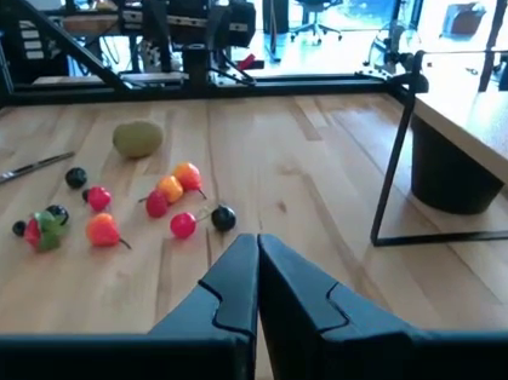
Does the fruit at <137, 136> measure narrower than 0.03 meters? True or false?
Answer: false
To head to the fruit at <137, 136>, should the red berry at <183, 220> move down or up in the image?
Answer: up
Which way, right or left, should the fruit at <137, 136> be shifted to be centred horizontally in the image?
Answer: right
